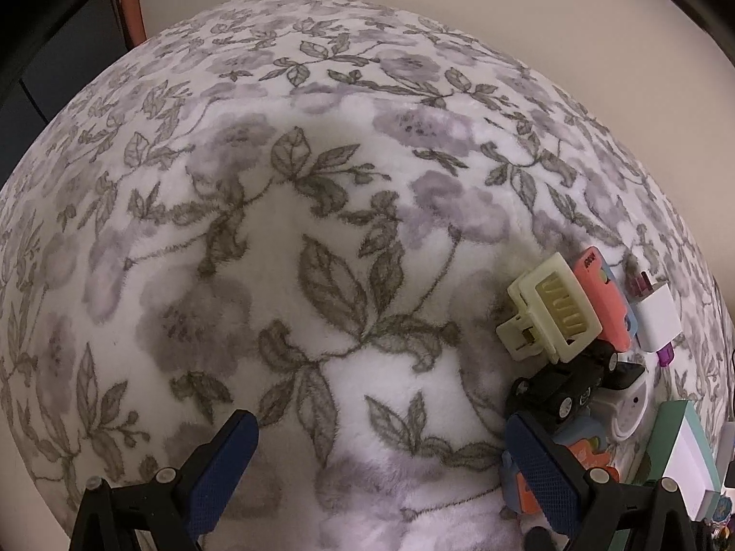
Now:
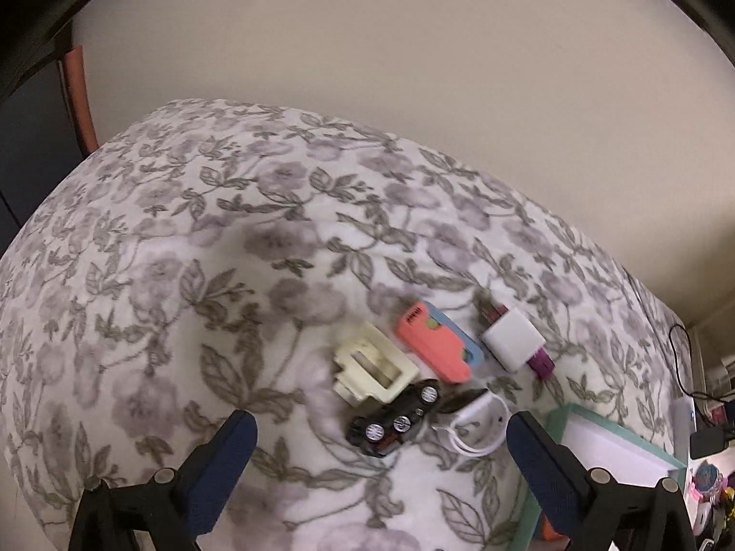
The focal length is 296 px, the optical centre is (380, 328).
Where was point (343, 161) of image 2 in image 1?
[480, 71]
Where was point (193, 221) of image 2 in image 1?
[292, 87]
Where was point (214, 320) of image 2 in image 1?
[327, 205]
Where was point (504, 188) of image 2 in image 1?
[630, 154]
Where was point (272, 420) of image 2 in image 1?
[410, 366]
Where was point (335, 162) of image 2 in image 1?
[471, 68]
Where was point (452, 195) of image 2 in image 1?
[591, 142]
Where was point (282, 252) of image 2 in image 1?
[424, 141]
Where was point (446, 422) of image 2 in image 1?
[609, 397]
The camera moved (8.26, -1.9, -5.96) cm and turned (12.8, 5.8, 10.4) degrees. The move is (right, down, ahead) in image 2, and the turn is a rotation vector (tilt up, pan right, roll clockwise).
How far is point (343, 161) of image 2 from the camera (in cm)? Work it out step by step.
Match in image 1: (480, 71)
Lens distortion: too large to triangulate
Depth ≈ 33.6 cm
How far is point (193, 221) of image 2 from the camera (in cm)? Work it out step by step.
Match in image 1: (292, 87)
Lens distortion: too large to triangulate
Depth ≈ 25.6 cm
